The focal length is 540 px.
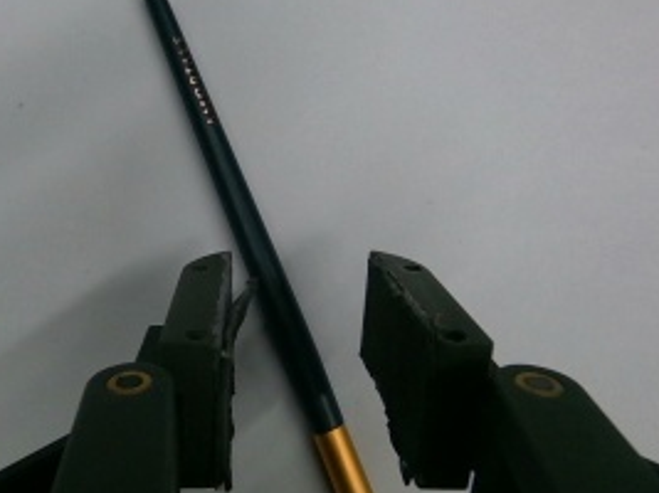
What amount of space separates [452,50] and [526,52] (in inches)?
0.81

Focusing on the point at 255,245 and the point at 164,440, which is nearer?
the point at 164,440

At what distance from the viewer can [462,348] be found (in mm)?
72

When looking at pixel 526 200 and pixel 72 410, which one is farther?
pixel 526 200

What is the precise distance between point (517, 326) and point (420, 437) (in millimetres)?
71

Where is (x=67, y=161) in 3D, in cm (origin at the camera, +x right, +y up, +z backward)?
(-6.0, 2.0, -11.6)

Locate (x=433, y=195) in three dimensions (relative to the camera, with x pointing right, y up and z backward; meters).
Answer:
(0.025, 0.012, -0.137)

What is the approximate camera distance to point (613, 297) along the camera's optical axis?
14.5cm

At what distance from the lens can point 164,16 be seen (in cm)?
12.2

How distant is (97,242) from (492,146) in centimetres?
10.0

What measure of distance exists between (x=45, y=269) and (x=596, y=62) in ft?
0.49

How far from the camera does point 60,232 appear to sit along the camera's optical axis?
0.11 meters

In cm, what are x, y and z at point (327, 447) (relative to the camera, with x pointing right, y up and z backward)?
(-0.1, -4.4, -11.6)

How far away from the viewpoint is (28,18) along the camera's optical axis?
0.388 ft

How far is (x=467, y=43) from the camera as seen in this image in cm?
14.6

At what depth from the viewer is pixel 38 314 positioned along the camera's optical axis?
109mm

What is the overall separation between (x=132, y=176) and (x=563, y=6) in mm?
123

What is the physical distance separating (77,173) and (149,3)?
4.4 centimetres

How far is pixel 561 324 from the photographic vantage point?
14.1 centimetres

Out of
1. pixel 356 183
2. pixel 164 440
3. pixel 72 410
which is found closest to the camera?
pixel 164 440

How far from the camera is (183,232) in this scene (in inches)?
4.74

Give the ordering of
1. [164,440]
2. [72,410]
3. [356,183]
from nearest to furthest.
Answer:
1. [164,440]
2. [72,410]
3. [356,183]
